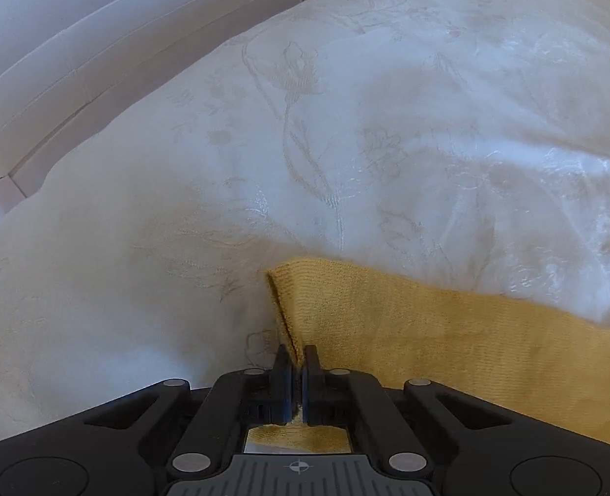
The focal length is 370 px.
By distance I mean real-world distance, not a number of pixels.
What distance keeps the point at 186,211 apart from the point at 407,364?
118mm

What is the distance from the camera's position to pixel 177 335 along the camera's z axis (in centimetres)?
14.1

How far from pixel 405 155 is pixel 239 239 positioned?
106 mm

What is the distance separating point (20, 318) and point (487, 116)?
1.017 feet

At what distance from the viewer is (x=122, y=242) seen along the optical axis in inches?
5.97

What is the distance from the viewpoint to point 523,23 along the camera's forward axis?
1.082ft

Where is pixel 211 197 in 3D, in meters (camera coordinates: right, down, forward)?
(-0.044, -0.024, 0.168)

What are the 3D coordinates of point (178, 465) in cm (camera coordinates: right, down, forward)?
(-2.3, 3.9, 5.6)

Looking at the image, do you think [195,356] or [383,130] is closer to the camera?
[195,356]

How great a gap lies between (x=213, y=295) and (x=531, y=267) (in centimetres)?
17.5

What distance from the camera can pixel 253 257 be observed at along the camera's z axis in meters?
0.160

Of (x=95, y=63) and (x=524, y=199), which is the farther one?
(x=95, y=63)

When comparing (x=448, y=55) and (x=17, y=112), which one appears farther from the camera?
(x=17, y=112)

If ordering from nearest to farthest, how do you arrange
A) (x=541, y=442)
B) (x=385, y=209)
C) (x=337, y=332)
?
1. (x=541, y=442)
2. (x=337, y=332)
3. (x=385, y=209)

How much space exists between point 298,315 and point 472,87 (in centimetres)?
22.7

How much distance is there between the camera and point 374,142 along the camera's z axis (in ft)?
0.652

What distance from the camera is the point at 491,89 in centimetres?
25.1

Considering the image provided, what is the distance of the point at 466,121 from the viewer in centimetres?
22.5

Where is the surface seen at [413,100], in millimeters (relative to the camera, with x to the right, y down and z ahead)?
(71, -98, 221)

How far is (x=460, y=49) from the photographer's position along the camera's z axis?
0.267 meters

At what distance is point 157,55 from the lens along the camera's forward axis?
32.74 inches

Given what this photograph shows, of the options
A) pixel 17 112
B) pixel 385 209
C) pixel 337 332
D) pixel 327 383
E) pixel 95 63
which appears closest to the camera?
pixel 327 383

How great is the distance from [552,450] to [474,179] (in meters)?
0.179
